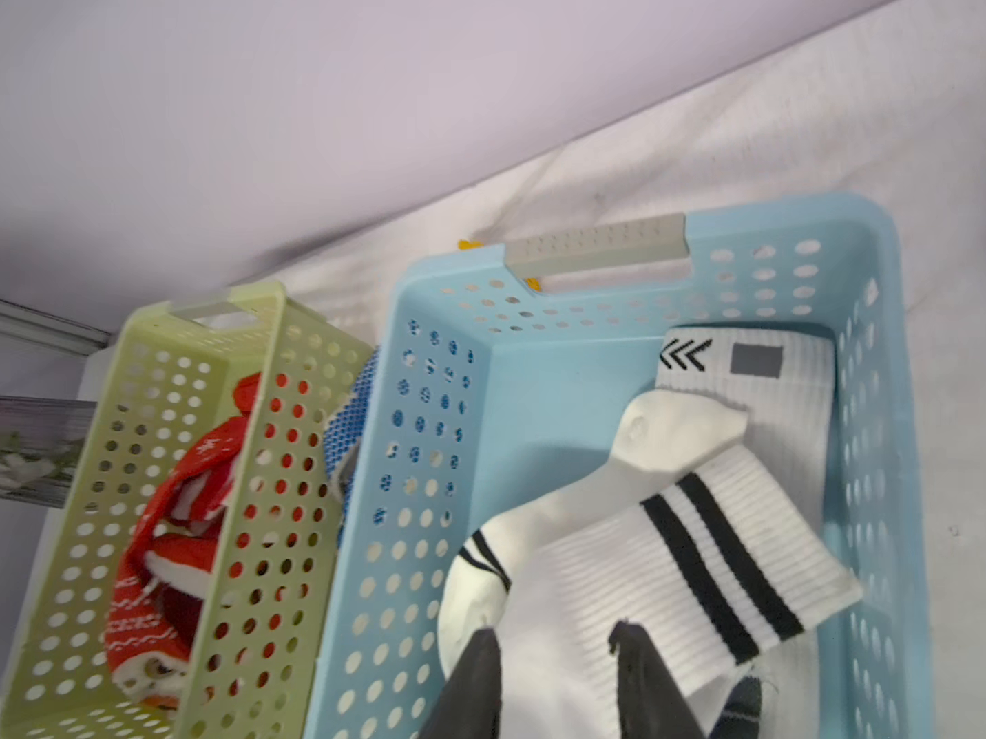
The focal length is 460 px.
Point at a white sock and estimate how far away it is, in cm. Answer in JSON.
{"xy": [673, 430], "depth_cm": 22.2}
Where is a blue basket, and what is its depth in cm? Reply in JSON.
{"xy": [513, 373], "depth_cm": 28.8}
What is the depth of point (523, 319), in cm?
25.7
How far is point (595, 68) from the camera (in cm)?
29.9
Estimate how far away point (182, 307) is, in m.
0.340
